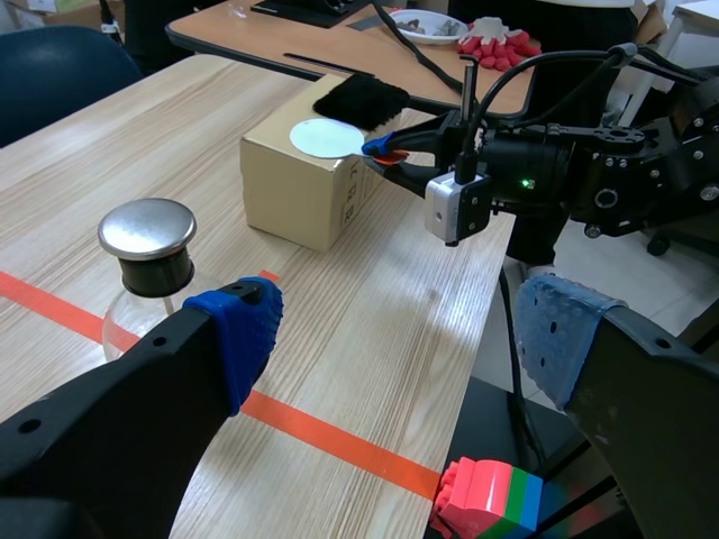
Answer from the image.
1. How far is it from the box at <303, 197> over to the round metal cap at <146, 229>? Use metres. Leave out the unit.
0.198
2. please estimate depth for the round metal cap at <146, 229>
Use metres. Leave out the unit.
0.235
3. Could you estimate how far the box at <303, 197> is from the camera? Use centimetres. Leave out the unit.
41.7
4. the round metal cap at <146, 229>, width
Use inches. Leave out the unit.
1.9
